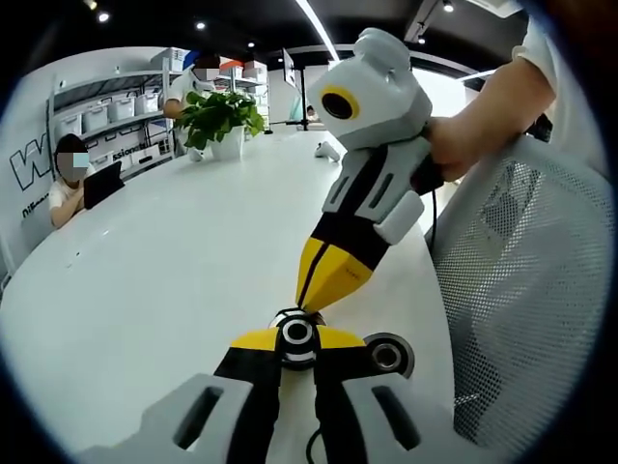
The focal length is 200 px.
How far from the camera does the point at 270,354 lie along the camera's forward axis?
7.8cm

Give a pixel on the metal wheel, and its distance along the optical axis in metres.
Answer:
[296, 332], 0.127 metres

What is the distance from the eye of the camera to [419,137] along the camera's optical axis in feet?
0.342

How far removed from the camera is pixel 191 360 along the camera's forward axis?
0.116 meters

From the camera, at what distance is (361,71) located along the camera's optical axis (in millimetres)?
89

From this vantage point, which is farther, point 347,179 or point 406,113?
point 347,179

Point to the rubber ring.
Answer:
(280, 323)

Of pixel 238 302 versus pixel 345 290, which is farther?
pixel 238 302

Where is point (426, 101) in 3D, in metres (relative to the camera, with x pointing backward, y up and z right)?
(-0.101, 0.093, 0.085)

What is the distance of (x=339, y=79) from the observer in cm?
9.8

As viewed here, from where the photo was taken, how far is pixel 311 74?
4.401 m

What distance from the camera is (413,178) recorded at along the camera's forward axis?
104 millimetres

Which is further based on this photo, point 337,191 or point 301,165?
point 301,165

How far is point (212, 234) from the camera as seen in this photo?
26.5cm

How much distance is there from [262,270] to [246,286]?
26mm

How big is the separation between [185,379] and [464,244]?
29.6 centimetres

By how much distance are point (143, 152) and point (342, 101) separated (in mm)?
2679

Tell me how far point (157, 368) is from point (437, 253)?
319 millimetres

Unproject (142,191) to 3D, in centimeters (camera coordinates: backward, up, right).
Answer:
(-49.4, 13.8, -52.6)
